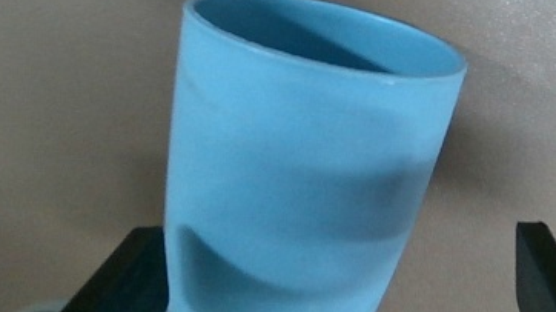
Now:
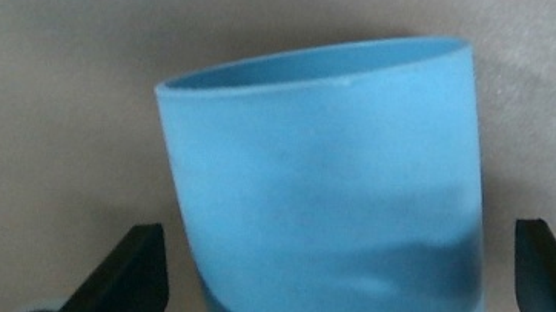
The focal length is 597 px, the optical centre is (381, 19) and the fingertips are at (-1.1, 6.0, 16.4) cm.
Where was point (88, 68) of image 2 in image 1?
out of view
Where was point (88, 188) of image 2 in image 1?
[98, 111]
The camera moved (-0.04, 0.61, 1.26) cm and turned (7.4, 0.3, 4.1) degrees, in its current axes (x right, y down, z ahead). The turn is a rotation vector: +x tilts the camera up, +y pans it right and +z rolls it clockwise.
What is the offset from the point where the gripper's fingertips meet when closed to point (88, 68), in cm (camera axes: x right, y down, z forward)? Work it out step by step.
Same point in image 1: out of view, so can't triangulate
Depth by eye ≈ 19.0 cm
Right of the camera = (x - centre x) · depth / focal length = (88 - 381) · 19.0 / 597 = -9.3 cm
Down from the camera = (y - centre y) · depth / focal length = (68 - 19) · 19.0 / 597 = 1.6 cm
From the fingertips = (right, down, depth) - fingertips = (-9.3, 1.6, 19.0) - (-1.1, 6.0, 16.4) = (-8.2, -4.4, 2.6) cm
Between the fingers? no
